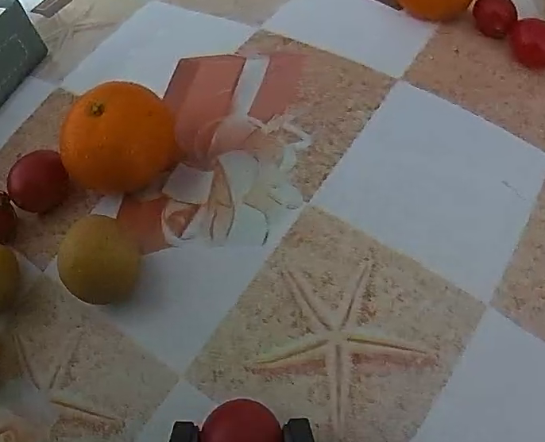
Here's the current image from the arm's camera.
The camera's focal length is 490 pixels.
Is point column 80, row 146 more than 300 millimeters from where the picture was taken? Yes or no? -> no
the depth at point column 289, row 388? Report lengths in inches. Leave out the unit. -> 5.0
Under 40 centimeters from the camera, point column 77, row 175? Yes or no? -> yes
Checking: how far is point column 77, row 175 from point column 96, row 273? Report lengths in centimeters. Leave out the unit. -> 3.8
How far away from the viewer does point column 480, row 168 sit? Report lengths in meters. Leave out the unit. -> 0.156
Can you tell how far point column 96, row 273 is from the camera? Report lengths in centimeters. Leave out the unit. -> 13.1
